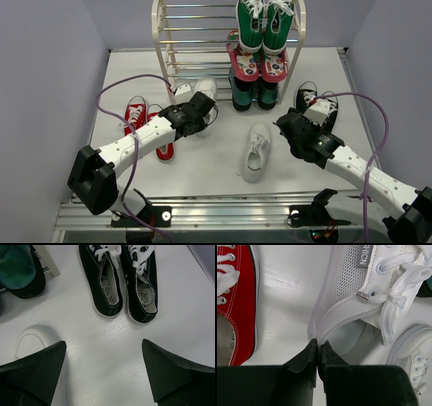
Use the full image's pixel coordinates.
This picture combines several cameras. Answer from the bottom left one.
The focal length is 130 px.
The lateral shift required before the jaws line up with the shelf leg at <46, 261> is 116 mm left.
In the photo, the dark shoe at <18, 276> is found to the left of the gripper.
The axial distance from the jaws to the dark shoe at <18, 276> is 124 mm.
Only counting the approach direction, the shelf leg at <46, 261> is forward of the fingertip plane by 187 mm.
